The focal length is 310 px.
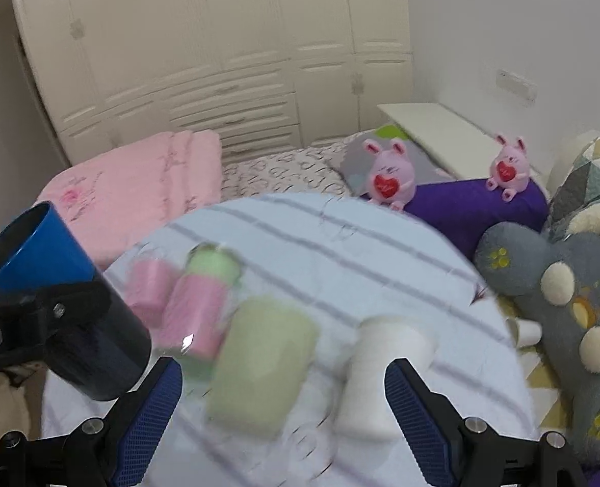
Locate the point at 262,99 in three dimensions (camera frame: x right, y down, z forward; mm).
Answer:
(-217, -890, 1776)

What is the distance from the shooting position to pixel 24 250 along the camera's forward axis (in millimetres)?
95

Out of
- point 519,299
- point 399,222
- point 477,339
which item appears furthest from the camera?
point 519,299

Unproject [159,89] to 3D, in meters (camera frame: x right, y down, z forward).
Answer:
(-0.823, -0.960, 1.614)

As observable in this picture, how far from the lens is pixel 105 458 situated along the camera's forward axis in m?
0.054

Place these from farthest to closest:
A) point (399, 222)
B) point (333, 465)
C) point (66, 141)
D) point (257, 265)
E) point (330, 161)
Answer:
1. point (66, 141)
2. point (330, 161)
3. point (399, 222)
4. point (257, 265)
5. point (333, 465)

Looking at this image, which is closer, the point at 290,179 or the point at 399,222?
the point at 399,222

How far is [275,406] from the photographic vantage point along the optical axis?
0.681 ft

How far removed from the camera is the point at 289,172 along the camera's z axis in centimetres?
143.3

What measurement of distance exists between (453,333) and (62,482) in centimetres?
32.2

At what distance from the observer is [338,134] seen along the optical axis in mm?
2001

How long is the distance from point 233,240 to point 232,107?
63.78 inches

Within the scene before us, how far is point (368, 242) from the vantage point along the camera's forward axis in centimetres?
39.3

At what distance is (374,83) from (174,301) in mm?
1955

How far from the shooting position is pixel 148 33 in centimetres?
136.6

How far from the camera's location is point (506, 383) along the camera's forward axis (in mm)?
231

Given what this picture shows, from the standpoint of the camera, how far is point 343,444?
0.709 ft

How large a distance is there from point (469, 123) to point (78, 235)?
172.7 centimetres

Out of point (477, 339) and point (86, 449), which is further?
point (477, 339)

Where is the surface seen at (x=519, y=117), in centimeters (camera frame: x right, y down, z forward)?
(88.4, -53.5, 97.2)

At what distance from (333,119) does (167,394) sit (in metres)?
2.046

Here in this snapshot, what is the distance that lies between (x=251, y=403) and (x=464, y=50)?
5.467ft

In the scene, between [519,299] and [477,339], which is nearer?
[477,339]
